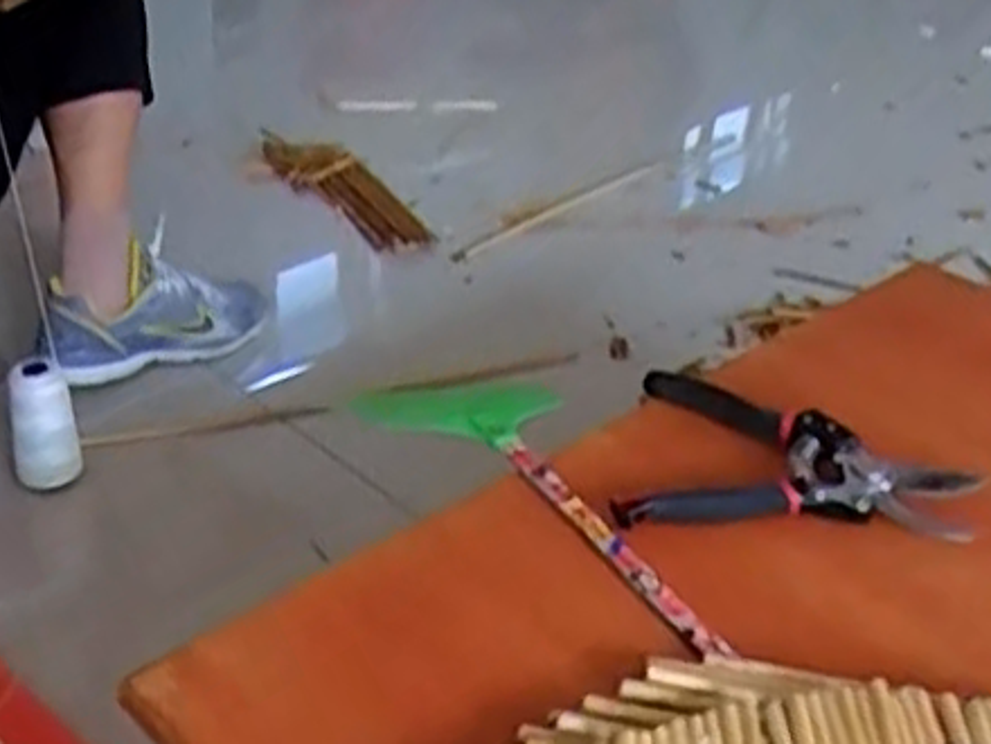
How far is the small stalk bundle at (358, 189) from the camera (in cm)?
156.2
